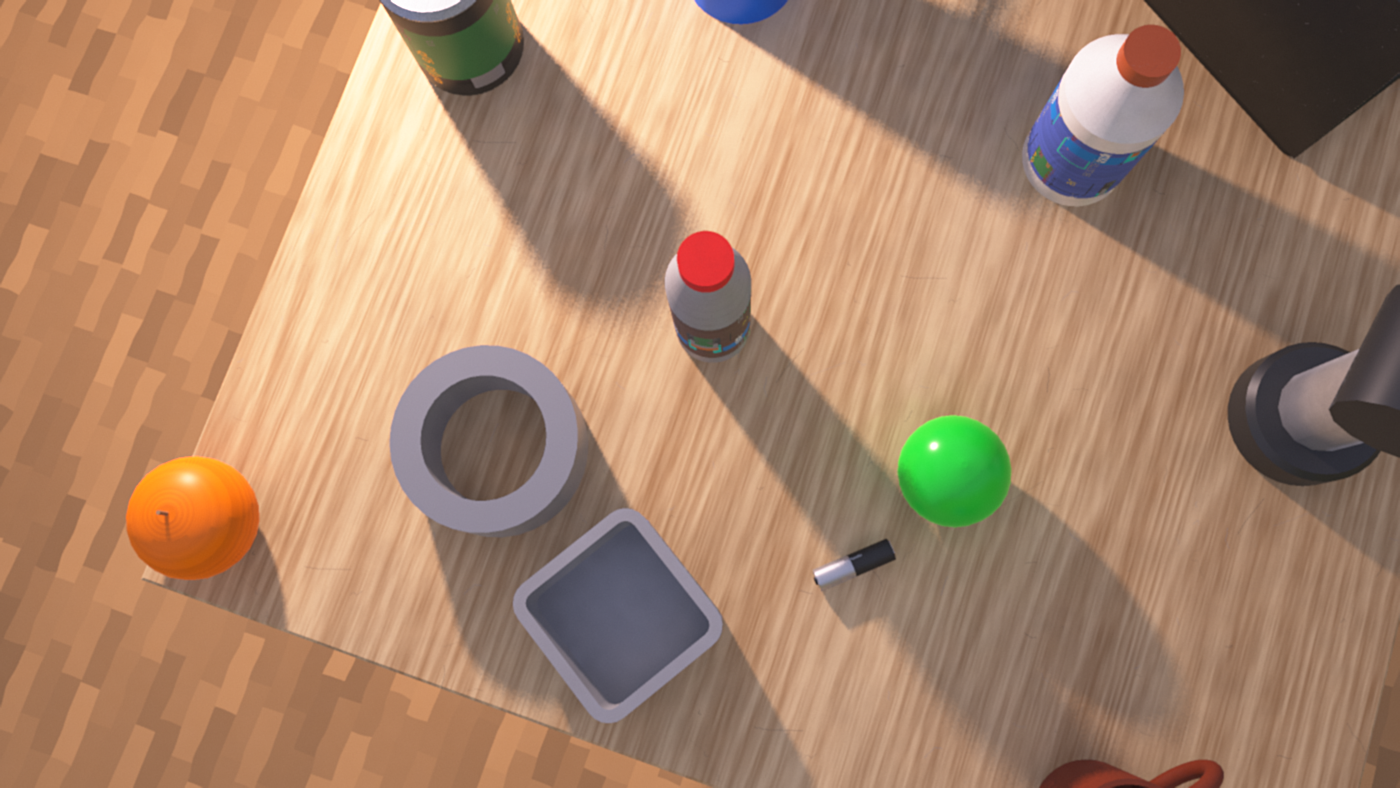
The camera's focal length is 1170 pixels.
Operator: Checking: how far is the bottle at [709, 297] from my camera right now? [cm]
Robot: Estimated at 62.8 cm.
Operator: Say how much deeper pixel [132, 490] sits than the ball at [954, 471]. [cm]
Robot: About 78.9 cm further away.
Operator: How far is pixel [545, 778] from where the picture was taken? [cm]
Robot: The camera is 137.8 cm from pixel [545, 778].
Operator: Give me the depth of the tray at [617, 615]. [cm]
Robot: About 72.3 cm from the camera.
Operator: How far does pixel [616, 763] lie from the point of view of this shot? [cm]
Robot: Looks like 137.8 cm.
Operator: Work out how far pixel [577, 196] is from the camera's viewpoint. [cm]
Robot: Maybe 77.6 cm.
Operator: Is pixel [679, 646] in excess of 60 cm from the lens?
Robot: yes
